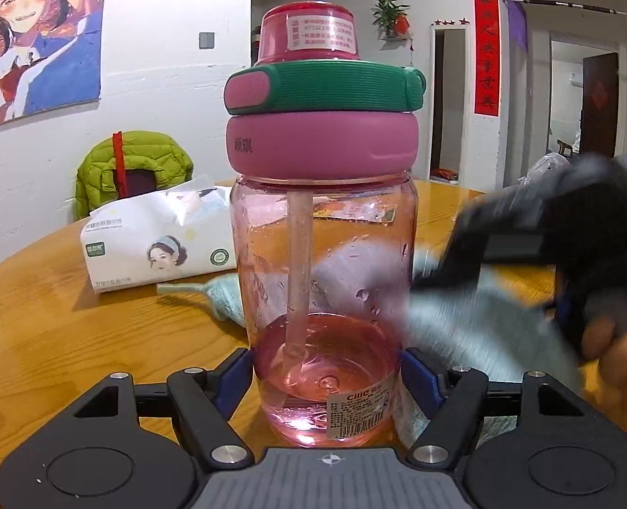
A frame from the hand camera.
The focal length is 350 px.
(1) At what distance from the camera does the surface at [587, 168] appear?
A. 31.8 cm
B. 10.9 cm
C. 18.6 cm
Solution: B. 10.9 cm
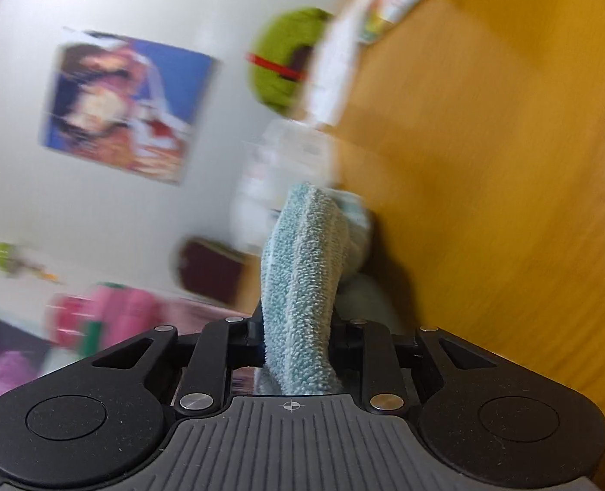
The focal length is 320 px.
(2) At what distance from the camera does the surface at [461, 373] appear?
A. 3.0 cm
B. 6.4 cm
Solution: B. 6.4 cm
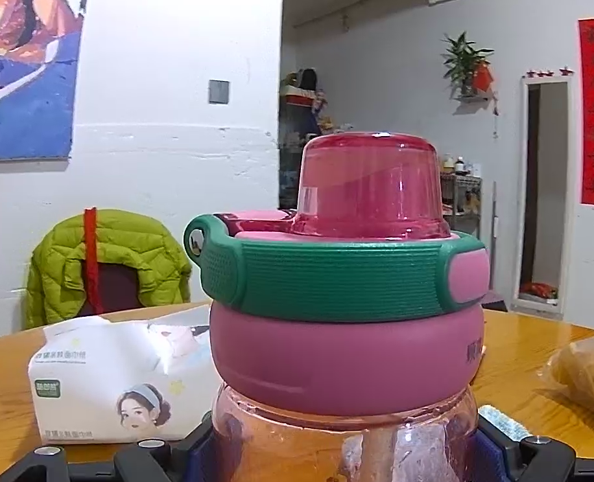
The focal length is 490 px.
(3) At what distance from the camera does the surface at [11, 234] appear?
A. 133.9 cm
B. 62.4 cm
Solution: A. 133.9 cm
